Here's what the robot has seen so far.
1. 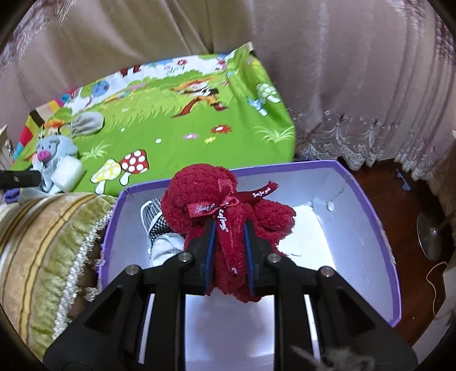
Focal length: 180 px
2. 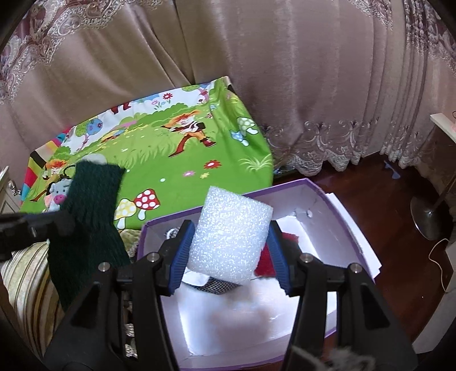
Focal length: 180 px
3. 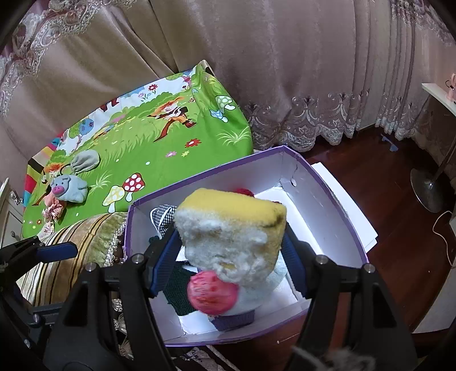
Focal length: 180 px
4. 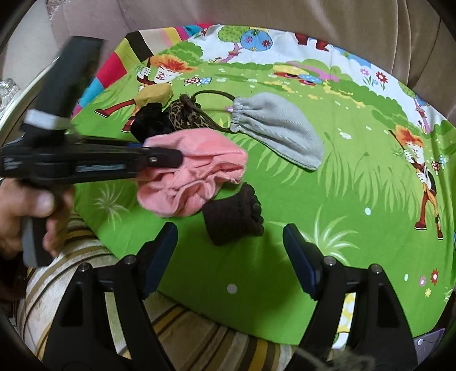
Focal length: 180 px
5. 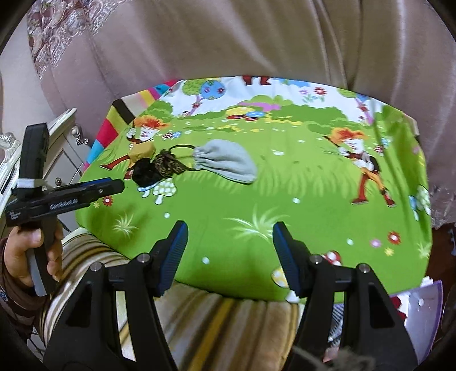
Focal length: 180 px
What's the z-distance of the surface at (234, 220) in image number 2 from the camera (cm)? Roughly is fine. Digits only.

11

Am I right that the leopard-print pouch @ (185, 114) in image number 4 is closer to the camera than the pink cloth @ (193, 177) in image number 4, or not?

no

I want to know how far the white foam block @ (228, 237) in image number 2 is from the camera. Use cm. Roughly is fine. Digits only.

11

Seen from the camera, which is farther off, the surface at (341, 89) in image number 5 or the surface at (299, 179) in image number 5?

surface at (341, 89) in image number 5

